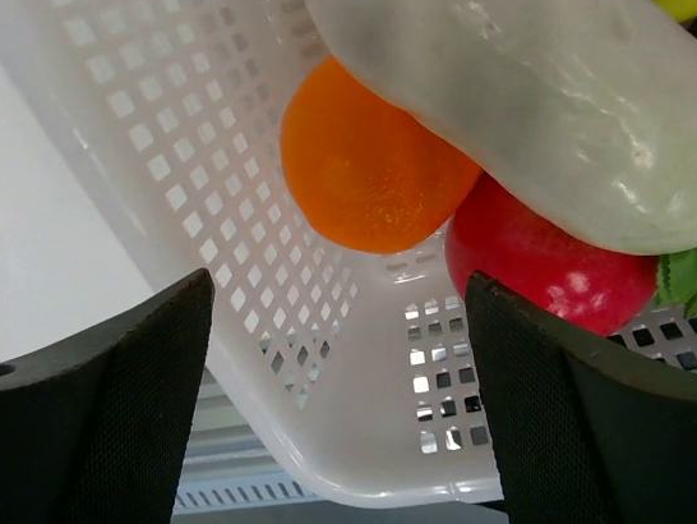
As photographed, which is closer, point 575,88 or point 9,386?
point 9,386

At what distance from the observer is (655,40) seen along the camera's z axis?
0.107 m

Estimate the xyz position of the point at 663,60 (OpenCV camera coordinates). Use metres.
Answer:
(0.070, -0.045, 0.108)

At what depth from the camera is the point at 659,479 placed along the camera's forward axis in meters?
0.071

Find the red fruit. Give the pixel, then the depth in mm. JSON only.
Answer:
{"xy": [550, 262], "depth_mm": 168}

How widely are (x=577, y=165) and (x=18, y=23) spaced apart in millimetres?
145

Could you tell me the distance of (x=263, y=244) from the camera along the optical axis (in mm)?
201

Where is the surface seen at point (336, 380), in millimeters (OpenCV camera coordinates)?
(-6, 53, 229)

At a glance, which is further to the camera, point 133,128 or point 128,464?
point 133,128

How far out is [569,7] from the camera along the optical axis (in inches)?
3.95

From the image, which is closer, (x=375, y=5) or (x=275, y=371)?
(x=375, y=5)

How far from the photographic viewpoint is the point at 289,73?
223mm

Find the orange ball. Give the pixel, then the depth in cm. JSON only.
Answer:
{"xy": [365, 160], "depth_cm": 15.8}

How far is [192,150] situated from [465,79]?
0.335 ft

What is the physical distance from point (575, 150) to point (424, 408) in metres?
0.157

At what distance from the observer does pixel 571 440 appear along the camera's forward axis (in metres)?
0.092

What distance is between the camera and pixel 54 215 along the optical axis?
286 mm

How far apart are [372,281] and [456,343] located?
57 millimetres

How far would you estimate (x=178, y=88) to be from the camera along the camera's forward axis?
16.7 cm
